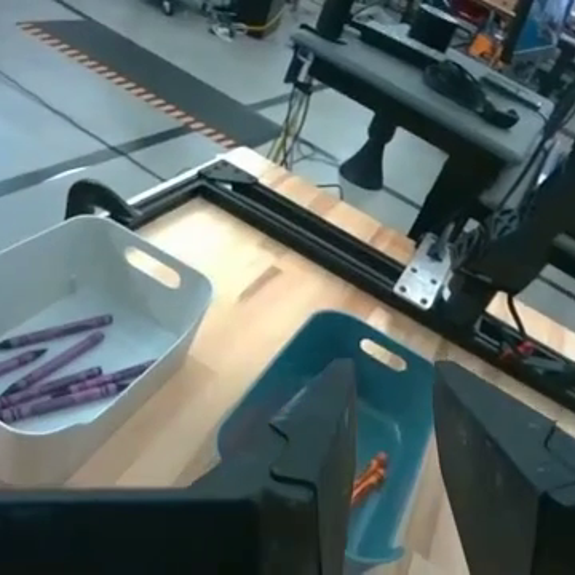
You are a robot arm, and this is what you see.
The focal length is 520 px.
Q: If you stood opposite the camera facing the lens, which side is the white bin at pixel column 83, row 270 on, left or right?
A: right
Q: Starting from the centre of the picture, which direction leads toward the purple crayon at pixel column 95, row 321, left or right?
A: left
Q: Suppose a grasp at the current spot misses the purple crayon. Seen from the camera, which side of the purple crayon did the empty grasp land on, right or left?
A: right
